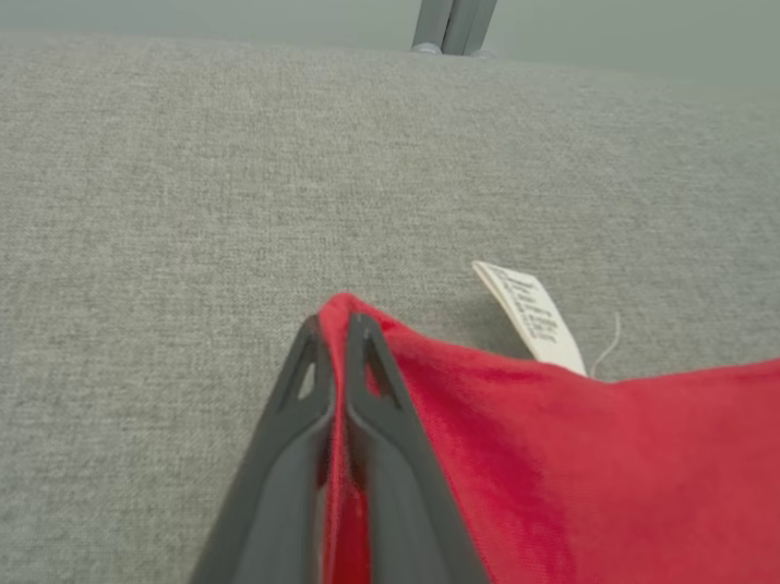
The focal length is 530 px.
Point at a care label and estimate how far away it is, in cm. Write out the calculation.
Pixel: (530, 313)
Edge pixels: (499, 265), (573, 371)
Apparent size = √((573 - 499)² + (371 - 265)²) = 129 px
Real size ≈ 3.2 cm
Depth = focal length × real size / apparent size = 530 × 3.2 / 129 = 13.1 cm
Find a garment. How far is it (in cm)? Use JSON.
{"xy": [716, 527], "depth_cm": 10.7}
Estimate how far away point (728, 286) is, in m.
0.158
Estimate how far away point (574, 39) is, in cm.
53.6
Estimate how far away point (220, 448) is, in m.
0.112
